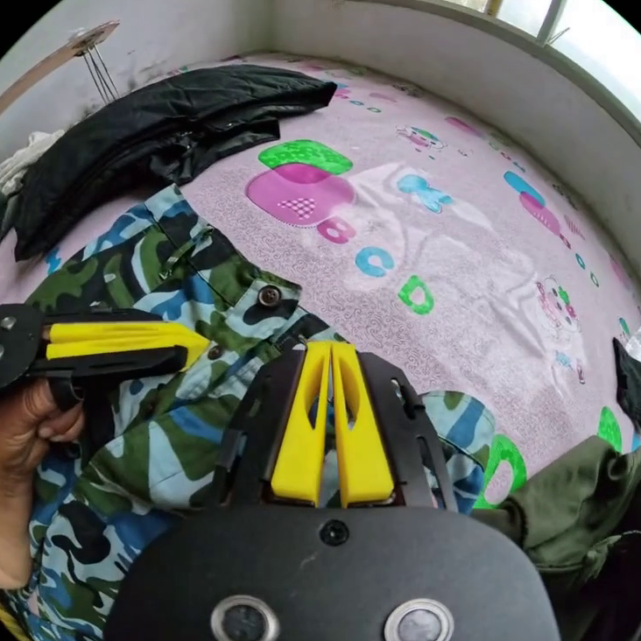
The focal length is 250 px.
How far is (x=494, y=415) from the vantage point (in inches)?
9.39

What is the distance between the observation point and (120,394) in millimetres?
191

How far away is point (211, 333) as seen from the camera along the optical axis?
231mm

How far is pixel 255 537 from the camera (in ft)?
0.13

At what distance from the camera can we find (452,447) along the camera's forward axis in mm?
159

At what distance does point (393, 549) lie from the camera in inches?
1.40

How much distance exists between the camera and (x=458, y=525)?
0.124ft

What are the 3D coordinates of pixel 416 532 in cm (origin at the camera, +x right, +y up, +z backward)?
(2.1, -4.6, -3.8)

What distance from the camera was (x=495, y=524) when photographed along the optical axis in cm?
16.0

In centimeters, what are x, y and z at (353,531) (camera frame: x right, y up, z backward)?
(0.7, -4.5, -4.0)

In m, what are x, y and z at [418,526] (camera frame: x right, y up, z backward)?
(0.022, -0.045, -0.039)

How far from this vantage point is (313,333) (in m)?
0.24
